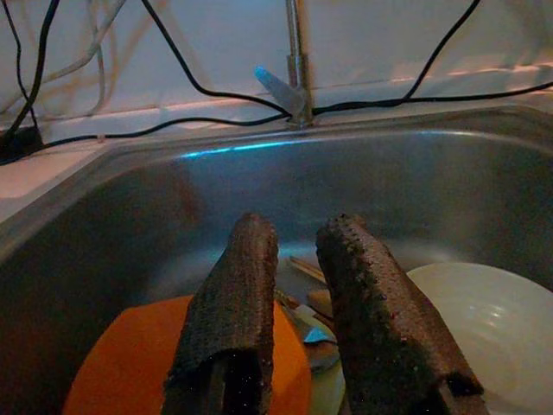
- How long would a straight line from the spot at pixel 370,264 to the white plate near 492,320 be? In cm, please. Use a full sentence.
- The estimated distance from the white plate near 492,320 to the spot at pixel 370,264 is 31.2 cm.
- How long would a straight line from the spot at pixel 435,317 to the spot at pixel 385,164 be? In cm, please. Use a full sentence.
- The estimated distance from the spot at pixel 385,164 to the spot at pixel 435,317 is 37.6 cm.
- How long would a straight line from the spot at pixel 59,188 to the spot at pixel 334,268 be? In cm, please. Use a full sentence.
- The estimated distance from the spot at pixel 334,268 to the spot at pixel 59,188 is 37.3 cm.
